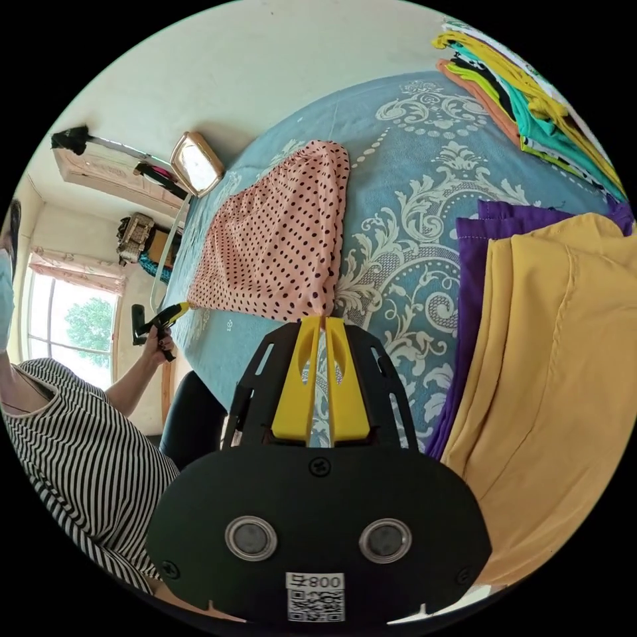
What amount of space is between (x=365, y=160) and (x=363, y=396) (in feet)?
1.041

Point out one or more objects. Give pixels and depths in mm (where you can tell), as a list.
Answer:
- yellow garment [551,371]
- pink shirt [280,239]: 276 mm

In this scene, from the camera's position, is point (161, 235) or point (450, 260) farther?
point (161, 235)

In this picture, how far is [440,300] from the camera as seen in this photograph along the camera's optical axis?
145mm

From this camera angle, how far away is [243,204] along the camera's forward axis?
16.11 inches

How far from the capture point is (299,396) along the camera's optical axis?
72mm

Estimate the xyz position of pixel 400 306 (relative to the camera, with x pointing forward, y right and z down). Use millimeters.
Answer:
(166, 75, -17)

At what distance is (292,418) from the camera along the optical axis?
0.064 meters

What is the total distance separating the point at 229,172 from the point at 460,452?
3.585ft

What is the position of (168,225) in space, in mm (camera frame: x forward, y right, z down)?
(1693, -1928, -1250)

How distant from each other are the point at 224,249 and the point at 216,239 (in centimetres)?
8.4

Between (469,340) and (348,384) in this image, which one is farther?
(469,340)

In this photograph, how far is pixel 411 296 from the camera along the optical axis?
16.1cm

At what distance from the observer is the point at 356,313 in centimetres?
19.3

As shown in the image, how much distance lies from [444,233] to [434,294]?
0.064m

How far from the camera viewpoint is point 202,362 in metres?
0.404

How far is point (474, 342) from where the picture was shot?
11.1 centimetres

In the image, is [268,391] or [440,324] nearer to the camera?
[268,391]
